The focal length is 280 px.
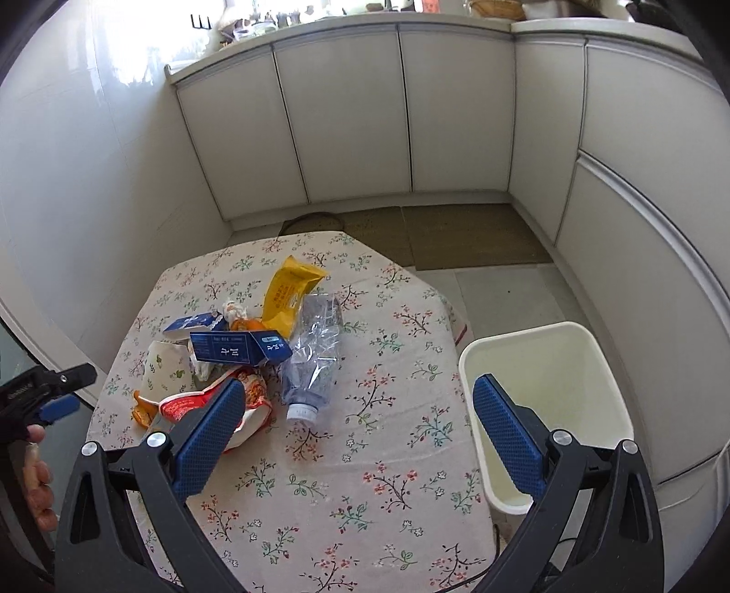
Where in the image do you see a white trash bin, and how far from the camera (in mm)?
(548, 347), 347 mm

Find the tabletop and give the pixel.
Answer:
(342, 479)

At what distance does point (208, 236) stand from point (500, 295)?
1.064 m

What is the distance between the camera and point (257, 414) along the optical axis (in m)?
0.277

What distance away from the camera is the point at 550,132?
0.570 metres

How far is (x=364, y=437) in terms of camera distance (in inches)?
11.05

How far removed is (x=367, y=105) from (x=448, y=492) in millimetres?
1000

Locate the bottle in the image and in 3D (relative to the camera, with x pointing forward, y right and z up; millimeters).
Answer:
(315, 361), at (315, -51, -68)

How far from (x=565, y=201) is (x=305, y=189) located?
902mm

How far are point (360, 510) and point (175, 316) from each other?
0.448 m

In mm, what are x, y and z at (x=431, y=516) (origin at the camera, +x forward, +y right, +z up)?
(208, 70, -208)

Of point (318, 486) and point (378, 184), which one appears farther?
point (378, 184)

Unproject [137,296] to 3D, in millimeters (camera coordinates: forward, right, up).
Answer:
(611, -625, 15)

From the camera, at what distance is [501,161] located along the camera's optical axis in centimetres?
87.9

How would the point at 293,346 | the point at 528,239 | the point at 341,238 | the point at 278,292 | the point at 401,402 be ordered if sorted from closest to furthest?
the point at 401,402
the point at 293,346
the point at 278,292
the point at 341,238
the point at 528,239

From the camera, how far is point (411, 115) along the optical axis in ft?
2.583

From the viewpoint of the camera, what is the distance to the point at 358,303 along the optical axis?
0.416 meters

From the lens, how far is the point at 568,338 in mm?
332

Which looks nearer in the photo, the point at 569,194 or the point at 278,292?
the point at 278,292

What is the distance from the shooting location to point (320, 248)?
517 millimetres
